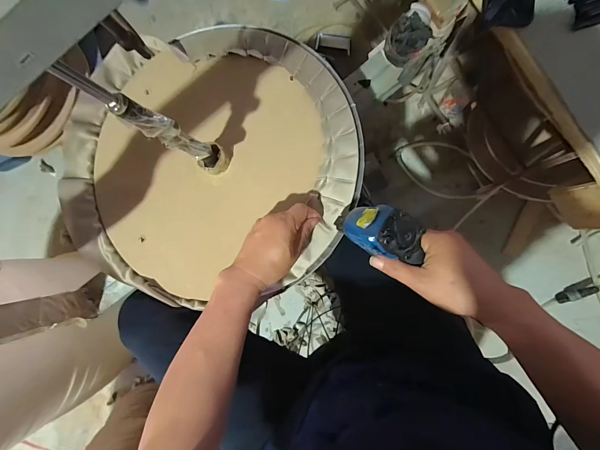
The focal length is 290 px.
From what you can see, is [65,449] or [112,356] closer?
[112,356]

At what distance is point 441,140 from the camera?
3.246 ft

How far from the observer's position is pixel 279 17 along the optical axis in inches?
43.58

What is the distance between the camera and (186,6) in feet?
3.764

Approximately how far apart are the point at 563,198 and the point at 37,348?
1.148 meters

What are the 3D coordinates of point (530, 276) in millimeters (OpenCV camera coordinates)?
(714, 158, 945)

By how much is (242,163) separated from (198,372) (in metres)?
0.327

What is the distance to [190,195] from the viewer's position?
0.496 meters

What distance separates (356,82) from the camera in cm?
64.2

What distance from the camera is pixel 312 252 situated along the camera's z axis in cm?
46.3

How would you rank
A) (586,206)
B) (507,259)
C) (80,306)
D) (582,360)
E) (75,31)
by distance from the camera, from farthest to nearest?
(507,259), (80,306), (586,206), (582,360), (75,31)

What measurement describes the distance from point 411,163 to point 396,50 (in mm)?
502

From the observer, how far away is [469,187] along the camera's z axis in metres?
0.990

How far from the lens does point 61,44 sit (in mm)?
175

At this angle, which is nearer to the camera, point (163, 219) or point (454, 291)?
point (454, 291)

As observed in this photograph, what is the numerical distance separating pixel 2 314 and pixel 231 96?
0.585m

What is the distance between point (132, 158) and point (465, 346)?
667 mm

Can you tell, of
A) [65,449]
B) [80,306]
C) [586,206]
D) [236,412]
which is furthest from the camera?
[65,449]

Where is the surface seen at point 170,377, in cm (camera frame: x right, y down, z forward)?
(-14.4, 17.0, 32.3)

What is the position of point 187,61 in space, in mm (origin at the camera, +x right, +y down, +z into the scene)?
(-203, -293, 512)

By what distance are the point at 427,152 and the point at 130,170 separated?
34.59 inches

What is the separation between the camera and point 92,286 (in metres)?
0.705

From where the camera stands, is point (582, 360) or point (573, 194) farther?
point (573, 194)
